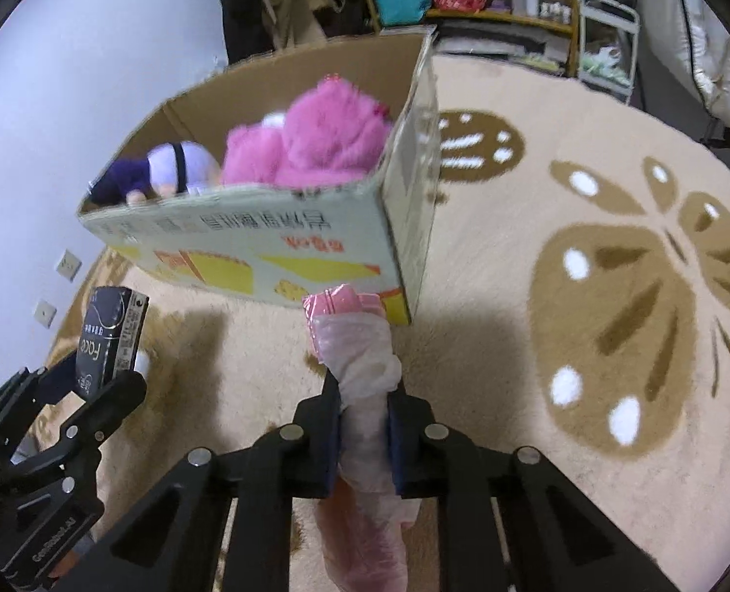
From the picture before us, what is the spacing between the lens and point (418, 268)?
6.21 inches

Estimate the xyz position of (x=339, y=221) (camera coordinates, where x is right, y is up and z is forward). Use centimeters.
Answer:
(-0.8, 2.3, 9.2)

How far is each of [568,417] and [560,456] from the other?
0.84 inches

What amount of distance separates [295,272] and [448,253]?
3.86 inches

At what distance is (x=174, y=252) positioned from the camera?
0.15 meters

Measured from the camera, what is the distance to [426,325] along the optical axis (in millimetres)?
167

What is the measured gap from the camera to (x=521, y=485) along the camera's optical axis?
0.05 metres

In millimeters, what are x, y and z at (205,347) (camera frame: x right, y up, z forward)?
(-115, -37, 194)

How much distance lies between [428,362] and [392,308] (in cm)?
3.6

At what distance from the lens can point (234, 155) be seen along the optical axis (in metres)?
0.14

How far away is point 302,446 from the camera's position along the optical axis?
72 mm

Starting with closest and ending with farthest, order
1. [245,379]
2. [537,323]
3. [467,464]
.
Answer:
[467,464]
[537,323]
[245,379]

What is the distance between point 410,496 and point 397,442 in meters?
0.02

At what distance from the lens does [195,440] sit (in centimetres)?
16.2

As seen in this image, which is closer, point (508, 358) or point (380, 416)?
point (380, 416)

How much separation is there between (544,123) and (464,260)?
201 millimetres

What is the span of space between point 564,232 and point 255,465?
8.45 inches

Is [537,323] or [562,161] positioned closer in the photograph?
[537,323]

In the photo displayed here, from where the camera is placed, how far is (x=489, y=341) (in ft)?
0.51

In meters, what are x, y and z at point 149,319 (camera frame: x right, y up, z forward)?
(-0.194, -0.022, 0.223)

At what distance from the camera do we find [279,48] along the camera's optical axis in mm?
783

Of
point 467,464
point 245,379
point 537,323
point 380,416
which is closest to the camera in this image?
point 467,464

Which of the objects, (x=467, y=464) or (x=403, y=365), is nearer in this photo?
(x=467, y=464)
